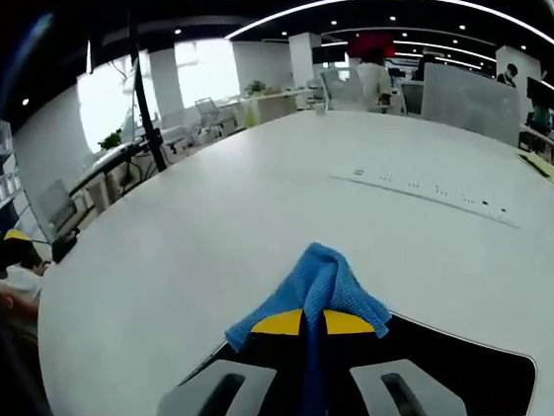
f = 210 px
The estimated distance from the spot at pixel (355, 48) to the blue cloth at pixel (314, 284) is 2.928 metres.
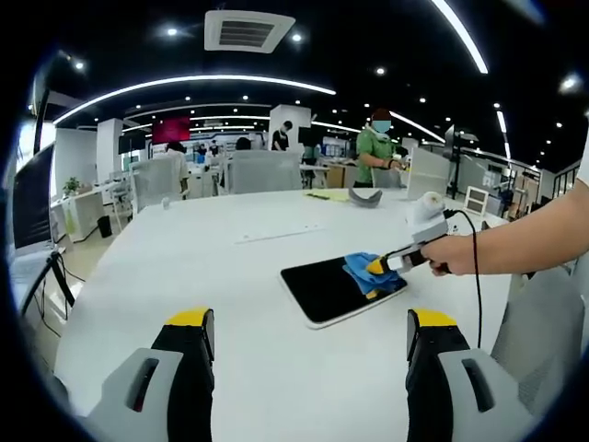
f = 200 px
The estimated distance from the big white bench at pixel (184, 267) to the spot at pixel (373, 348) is 0.405 metres.
